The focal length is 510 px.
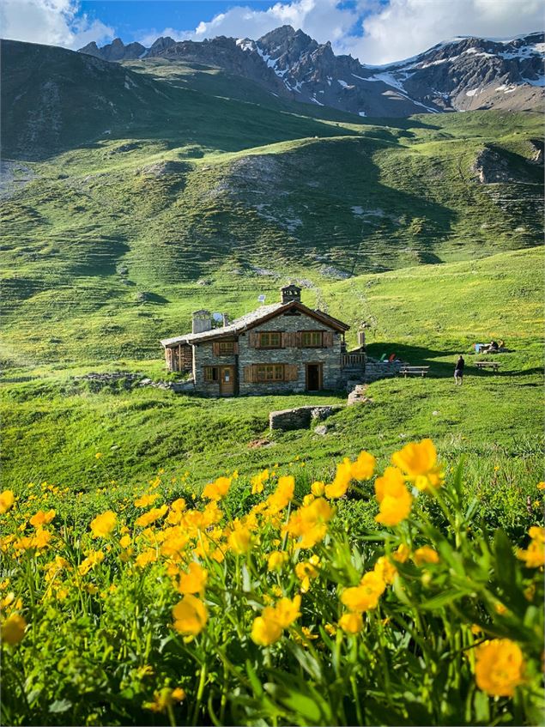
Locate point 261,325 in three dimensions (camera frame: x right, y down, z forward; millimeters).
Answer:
(-669, -2265, 30719)

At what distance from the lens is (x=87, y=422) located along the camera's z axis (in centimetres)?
2458

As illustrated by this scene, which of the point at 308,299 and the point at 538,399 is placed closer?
the point at 538,399

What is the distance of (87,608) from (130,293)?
6195 cm

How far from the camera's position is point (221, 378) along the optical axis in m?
30.5

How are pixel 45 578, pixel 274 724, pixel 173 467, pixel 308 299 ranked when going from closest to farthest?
pixel 274 724, pixel 45 578, pixel 173 467, pixel 308 299

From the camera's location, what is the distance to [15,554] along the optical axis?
12.1 feet

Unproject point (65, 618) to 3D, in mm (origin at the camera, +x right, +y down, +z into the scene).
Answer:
(-1104, 1361, 2734)

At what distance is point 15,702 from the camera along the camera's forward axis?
1.87 m

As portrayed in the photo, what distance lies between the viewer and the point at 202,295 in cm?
6125

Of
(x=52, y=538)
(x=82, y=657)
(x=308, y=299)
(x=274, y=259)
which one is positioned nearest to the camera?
(x=82, y=657)

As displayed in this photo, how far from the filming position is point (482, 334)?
130ft

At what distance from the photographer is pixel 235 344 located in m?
30.7

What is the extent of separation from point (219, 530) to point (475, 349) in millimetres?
34355

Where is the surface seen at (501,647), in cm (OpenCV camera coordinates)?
(59, 73, 132)

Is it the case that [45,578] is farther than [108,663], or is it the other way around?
[45,578]

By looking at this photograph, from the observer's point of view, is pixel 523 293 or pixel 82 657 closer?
pixel 82 657

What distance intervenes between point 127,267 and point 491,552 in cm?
7446

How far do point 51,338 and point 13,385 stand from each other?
1741 cm

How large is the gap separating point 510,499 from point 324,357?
2621 cm

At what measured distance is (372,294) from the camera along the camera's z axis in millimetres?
56344

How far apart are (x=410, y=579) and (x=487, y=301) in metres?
51.2

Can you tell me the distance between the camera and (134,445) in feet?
70.5
